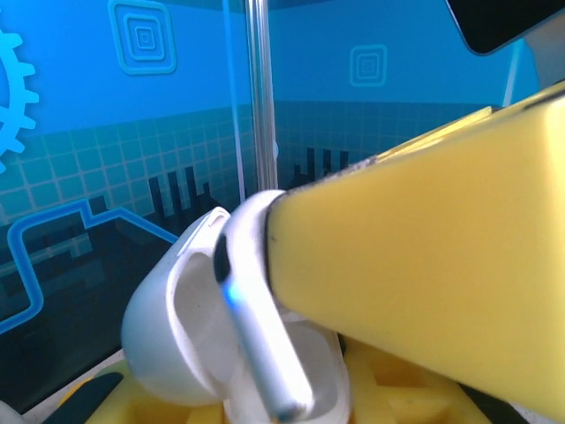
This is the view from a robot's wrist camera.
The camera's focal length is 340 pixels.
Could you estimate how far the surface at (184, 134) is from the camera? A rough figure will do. 69 centimeters.
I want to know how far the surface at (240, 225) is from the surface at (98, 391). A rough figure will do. Estimated: 4 centimeters.
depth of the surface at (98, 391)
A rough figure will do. Depth: 6 centimeters.
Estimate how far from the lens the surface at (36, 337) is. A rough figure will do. About 53 centimeters.
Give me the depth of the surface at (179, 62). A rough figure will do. Depth: 65 centimeters.
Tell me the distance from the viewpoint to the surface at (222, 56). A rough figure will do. 73 centimeters or so.
